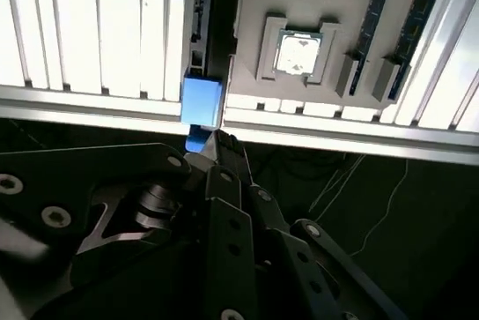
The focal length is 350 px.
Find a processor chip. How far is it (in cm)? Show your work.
Location: (298, 48)
Endpoints: (277, 48), (317, 56)
Size in the image = √((317 - 277)² + (56 - 48)²) = 41 px
Real size ≈ 3.6 cm
Distance from the camera = focal length · real size / size in the image = 350 · 3.6 / 41 = 30.7 cm
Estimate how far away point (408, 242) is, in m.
1.566
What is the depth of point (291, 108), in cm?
35.7
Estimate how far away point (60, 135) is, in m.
1.320
